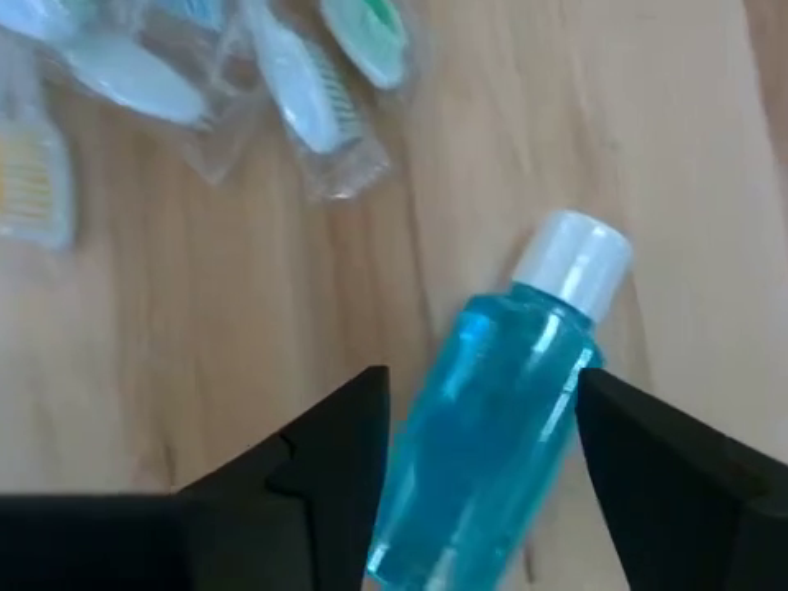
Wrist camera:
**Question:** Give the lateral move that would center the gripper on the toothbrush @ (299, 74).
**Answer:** 42 mm to the left or so.

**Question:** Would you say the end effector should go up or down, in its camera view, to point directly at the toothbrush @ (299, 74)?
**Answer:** Move up in the image.

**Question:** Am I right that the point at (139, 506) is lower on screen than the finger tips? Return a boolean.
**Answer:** True.

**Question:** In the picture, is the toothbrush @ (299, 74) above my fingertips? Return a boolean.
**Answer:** True.

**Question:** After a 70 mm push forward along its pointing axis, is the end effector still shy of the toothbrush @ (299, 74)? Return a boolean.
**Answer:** false

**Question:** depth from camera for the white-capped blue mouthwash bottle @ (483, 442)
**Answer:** Its depth is about 119 mm.

